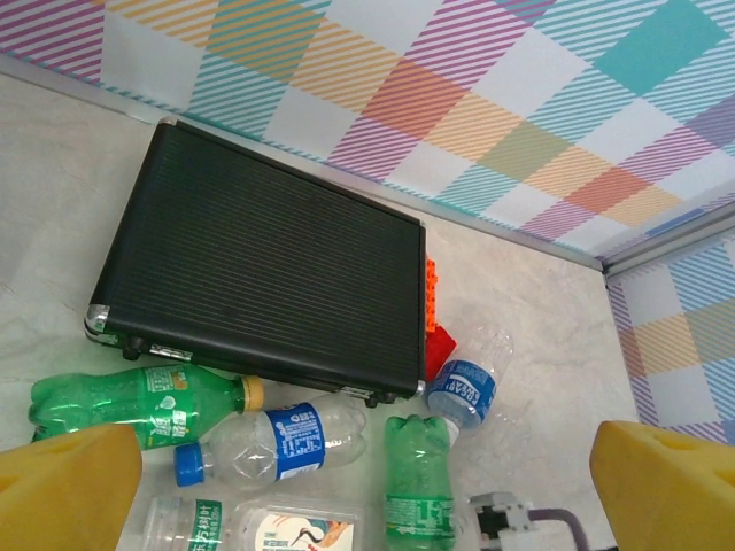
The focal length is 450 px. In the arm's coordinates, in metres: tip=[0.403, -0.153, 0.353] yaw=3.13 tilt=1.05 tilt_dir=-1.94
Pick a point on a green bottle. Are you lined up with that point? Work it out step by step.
Green bottle: pixel (172, 404)
Going straight down, the gripper lands at: (150, 498)
Offset right in the image ~ 0.002 m
Offset up in the image ~ 0.060 m
Image right, in the arm's axes = (cos(yaw), sin(yaw)) = (cos(3.13), sin(3.13)) = (-1.000, 0.012)
Image up, in the arm's axes = (-sin(yaw), cos(yaw)) = (-0.012, -1.000)
Move = offset right * image right + offset up * image up = 0.002 * (-1.000, 0.012) + 0.060 * (-0.012, -1.000) = (-0.003, -0.060) m
New position = tip + move = (0.403, -0.153) + (-0.003, -0.060) = (0.400, -0.213) m
Distance to move = sqrt((-0.003)**2 + (-0.060)**2) = 0.060 m
Lined up (within 0.02 m)? 0.060 >= 0.02, so no
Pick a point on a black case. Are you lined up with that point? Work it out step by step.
Black case: pixel (248, 266)
Going straight down, the gripper lands at: (150, 498)
Offset right in the image ~ 0.042 m
Offset up in the image ~ 0.181 m
Image right, in the arm's axes = (cos(yaw), sin(yaw)) = (cos(3.13), sin(3.13)) = (-1.000, 0.012)
Image up, in the arm's axes = (-sin(yaw), cos(yaw)) = (-0.012, -1.000)
Move = offset right * image right + offset up * image up = 0.042 * (-1.000, 0.012) + 0.181 * (-0.012, -1.000) = (-0.044, -0.180) m
New position = tip + move = (0.403, -0.153) + (-0.044, -0.180) = (0.359, -0.333) m
Distance to move = sqrt((-0.044)**2 + (-0.180)**2) = 0.185 m
Lined up (within 0.02 m)? 0.185 >= 0.02, so no
